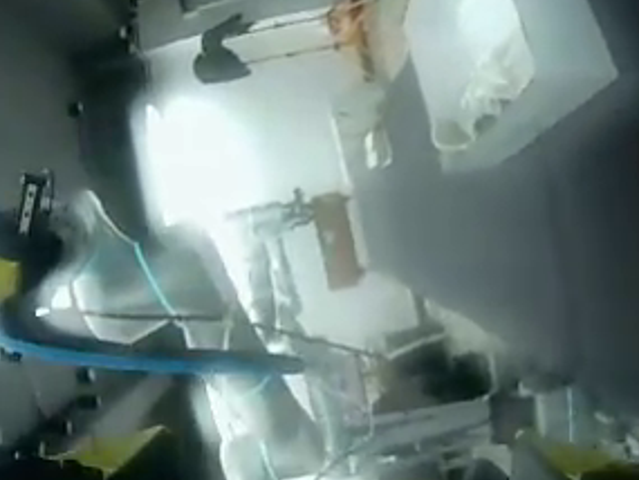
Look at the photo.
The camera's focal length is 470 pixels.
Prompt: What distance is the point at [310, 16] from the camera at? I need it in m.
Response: 4.73 m

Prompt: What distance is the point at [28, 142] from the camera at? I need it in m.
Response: 3.39 m

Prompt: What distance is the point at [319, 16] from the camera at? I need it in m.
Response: 4.74 m

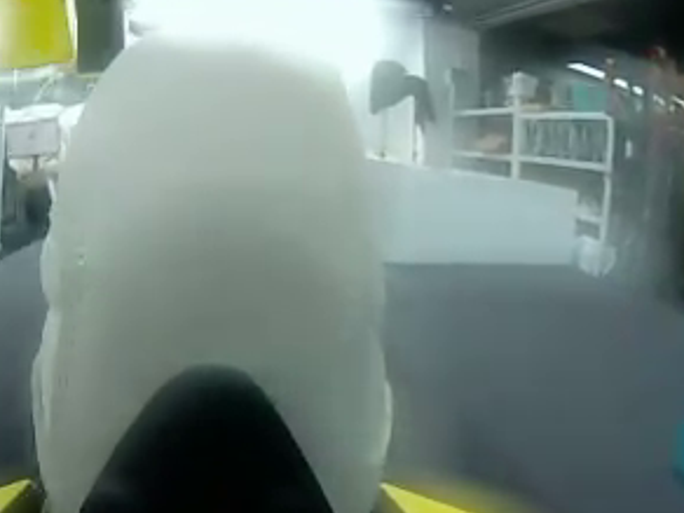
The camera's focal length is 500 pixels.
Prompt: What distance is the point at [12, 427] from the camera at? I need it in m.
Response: 0.15 m

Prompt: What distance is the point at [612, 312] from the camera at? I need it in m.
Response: 0.41 m

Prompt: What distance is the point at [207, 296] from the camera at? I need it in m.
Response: 0.07 m

